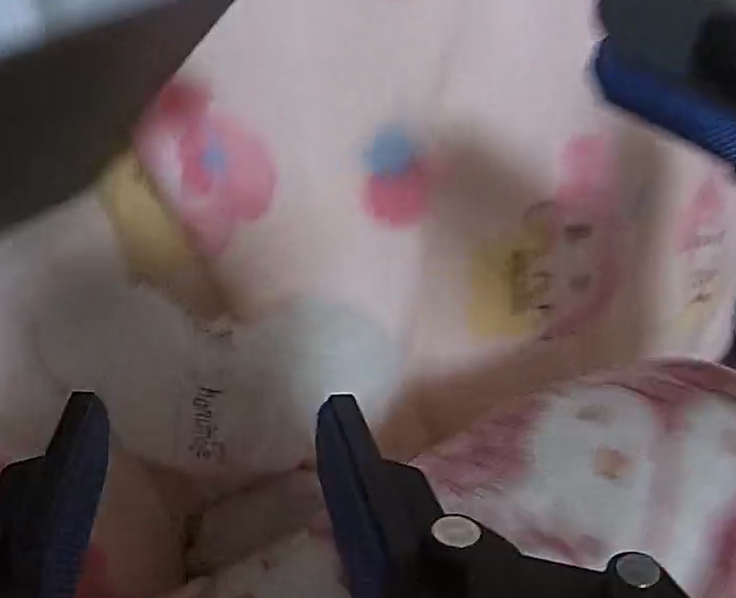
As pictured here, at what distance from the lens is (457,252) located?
0.256 m

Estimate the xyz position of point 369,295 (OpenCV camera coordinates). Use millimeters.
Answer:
(0, -1, 244)

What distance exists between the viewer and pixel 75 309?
183mm

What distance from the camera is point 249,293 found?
0.726 ft

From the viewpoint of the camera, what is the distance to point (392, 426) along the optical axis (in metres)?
0.249

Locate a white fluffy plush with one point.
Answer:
(209, 391)

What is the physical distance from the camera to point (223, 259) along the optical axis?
0.713 ft

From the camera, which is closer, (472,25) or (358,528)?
(358,528)

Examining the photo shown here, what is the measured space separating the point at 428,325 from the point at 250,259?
7.8 centimetres

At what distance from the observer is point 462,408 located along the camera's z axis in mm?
265

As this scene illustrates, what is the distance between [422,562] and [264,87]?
0.627ft

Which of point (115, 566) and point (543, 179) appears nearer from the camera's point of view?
point (115, 566)

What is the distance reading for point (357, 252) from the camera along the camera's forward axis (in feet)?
0.790

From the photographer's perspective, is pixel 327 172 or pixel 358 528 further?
pixel 327 172

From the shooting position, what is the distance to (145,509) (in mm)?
191

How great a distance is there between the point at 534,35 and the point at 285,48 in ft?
0.366

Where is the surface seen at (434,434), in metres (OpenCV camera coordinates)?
(0.029, 0.056, 0.260)

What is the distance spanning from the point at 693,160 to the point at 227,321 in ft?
0.903
